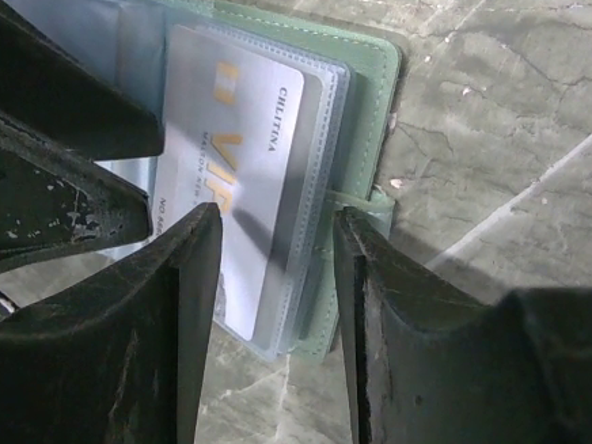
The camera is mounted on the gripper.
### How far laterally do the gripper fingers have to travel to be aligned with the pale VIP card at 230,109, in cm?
Left by 1.6 cm.

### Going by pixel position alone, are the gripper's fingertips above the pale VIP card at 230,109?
No.

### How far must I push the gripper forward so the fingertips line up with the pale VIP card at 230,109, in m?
0.024 m.

